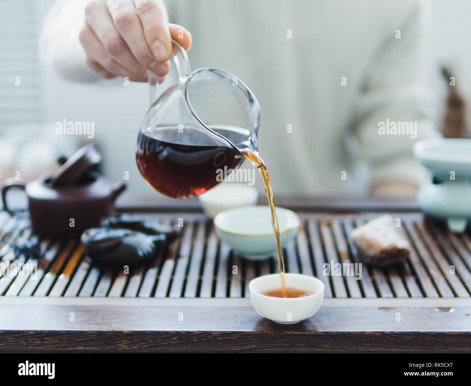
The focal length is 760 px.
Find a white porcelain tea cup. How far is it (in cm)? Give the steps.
Position in the image: (286, 304)
Edges: (250, 297), (322, 298)
Apparent size = sqrt((322 - 250)^2 + (298 - 297)^2) = 72 px
Physical size ≈ 5.6 cm
Distance = focal length * physical size / apparent size = 760 * 5.6 / 72 = 59.1 cm
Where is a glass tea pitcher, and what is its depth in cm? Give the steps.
Position in the image: (197, 130)
Edges: (161, 193), (228, 72)
Apparent size = sqrt((228 - 161)^2 + (193 - 72)^2) = 138 px
Physical size ≈ 11.4 cm
Distance = focal length * physical size / apparent size = 760 * 11.4 / 138 = 62.8 cm
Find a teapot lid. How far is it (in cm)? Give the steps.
Position in the image: (76, 166)
Edges: (52, 186), (96, 150)
Apparent size = sqrt((96 - 52)^2 + (186 - 150)^2) = 57 px
Physical size ≈ 5.8 cm
Distance = focal length * physical size / apparent size = 760 * 5.8 / 57 = 77.3 cm
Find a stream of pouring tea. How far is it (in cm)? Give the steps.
Position in the image: (274, 218)
Edges: (255, 152), (287, 296)
Apparent size = sqrt((287 - 255)^2 + (296 - 152)^2) = 148 px
Physical size ≈ 12.2 cm
Distance = focal length * physical size / apparent size = 760 * 12.2 / 148 = 62.6 cm
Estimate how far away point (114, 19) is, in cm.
64.3
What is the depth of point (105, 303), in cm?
63.7
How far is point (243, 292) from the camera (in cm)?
66.0
